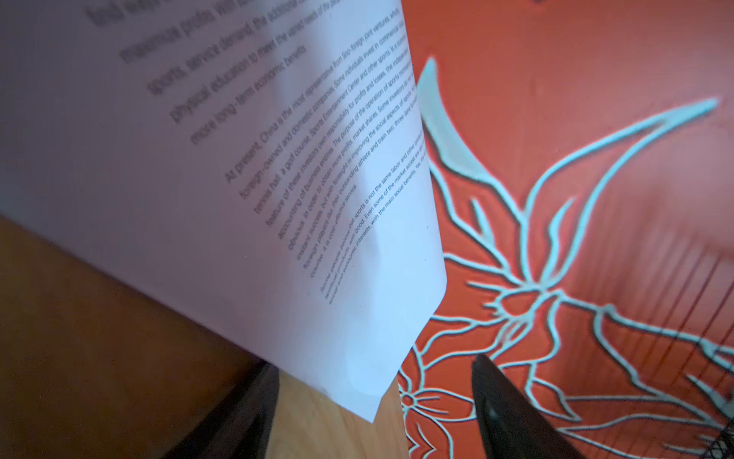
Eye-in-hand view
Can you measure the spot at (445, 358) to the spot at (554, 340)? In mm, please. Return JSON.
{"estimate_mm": 118}
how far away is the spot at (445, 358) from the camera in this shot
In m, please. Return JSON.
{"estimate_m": 0.315}
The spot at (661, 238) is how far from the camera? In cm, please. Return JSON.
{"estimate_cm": 19.3}
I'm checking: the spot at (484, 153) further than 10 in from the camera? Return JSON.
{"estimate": false}
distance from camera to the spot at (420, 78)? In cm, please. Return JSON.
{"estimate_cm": 18.8}
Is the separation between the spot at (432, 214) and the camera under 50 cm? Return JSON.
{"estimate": true}
